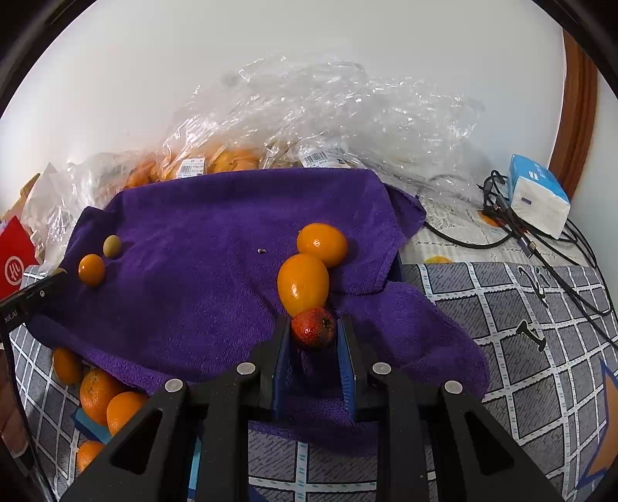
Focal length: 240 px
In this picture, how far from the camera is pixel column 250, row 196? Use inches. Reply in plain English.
9.0 in from the camera.

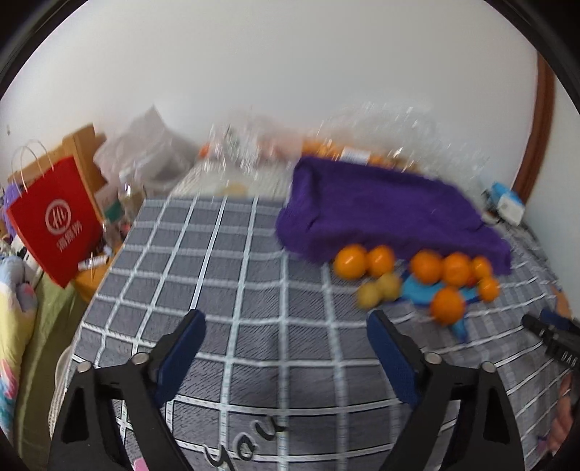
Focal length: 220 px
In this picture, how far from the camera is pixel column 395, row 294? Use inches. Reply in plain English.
7.7 in from the camera.

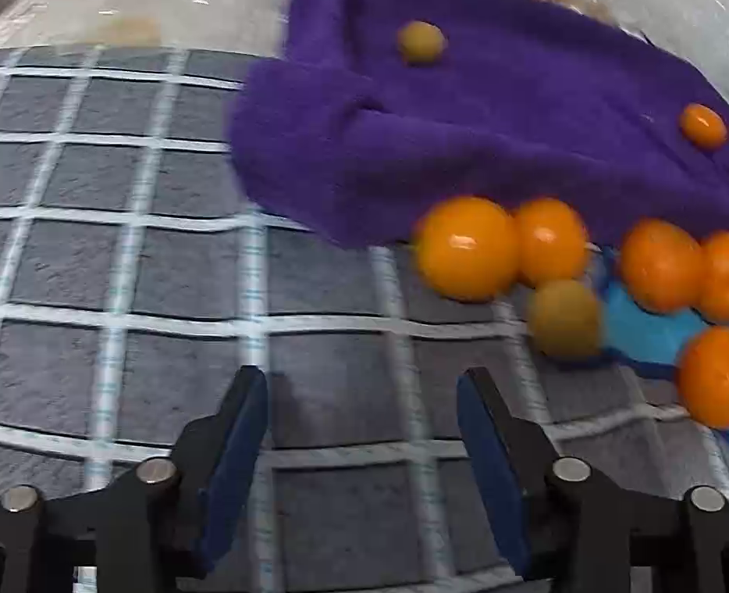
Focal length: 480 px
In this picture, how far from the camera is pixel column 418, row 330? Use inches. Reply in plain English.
5.9 in from the camera.

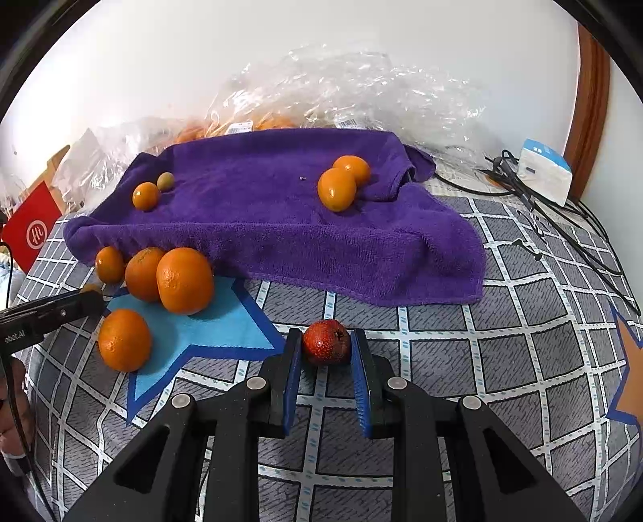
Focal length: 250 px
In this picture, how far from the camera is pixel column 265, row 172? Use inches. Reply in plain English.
10.0 in from the camera.

